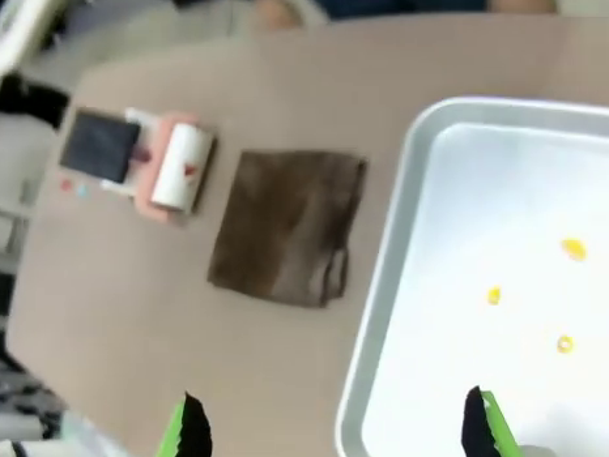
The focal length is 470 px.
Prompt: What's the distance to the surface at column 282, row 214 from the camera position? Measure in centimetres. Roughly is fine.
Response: 50 cm

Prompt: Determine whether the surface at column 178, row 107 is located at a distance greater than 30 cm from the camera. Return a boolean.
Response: true

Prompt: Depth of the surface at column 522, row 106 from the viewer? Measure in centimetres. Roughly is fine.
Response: 38 cm

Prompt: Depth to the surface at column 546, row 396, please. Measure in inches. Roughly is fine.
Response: 13 in

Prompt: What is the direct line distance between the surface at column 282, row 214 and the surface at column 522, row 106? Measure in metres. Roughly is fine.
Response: 0.26 m

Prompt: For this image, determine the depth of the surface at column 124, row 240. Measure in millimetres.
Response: 656 mm

